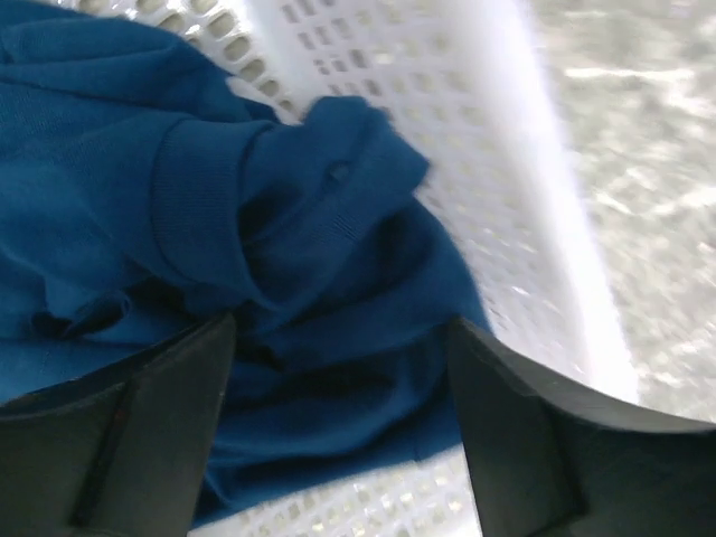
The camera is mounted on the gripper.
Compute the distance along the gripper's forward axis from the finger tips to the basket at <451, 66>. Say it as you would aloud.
twelve centimetres
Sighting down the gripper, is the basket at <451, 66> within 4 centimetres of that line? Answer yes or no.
no
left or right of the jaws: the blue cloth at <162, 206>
left
